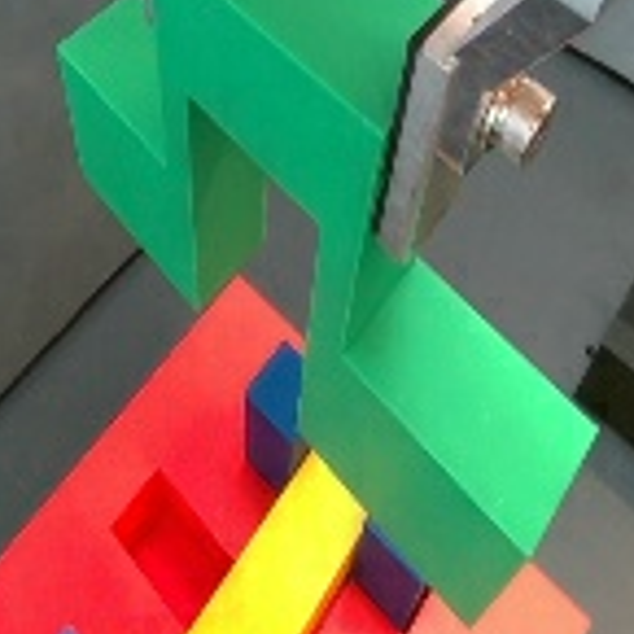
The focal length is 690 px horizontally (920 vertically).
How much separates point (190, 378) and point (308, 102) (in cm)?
27.0

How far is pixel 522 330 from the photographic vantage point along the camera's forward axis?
1.587 feet

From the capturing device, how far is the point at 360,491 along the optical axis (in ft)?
0.660

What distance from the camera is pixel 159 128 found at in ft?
0.644

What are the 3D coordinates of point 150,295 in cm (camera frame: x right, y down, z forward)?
(-11.7, -1.2, 47.4)

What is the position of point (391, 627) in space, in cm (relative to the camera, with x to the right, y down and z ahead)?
(3.4, 11.0, 34.1)

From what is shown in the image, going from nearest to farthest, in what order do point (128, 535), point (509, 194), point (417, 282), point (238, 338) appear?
point (417, 282) < point (128, 535) < point (238, 338) < point (509, 194)

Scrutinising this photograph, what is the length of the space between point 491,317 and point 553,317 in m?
0.042

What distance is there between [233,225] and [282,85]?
8.2 cm

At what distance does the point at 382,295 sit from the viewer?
17.4 centimetres

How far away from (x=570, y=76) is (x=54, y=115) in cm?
42.6

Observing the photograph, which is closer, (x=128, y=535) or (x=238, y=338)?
(x=128, y=535)

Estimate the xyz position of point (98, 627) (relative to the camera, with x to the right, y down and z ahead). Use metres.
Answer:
(-0.105, 0.111, 0.329)

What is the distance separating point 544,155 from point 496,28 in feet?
1.583

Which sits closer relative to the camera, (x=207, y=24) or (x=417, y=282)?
(x=207, y=24)

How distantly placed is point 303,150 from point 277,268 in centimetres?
35.1

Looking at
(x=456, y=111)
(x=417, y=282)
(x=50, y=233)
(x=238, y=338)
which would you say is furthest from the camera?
(x=50, y=233)

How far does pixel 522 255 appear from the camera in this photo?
511mm

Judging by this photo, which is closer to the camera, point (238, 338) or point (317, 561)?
point (317, 561)

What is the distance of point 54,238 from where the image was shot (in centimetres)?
44.2

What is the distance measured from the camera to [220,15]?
13.7 centimetres

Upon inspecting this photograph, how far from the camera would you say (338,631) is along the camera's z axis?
338 mm

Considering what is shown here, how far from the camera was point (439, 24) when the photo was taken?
0.111 m
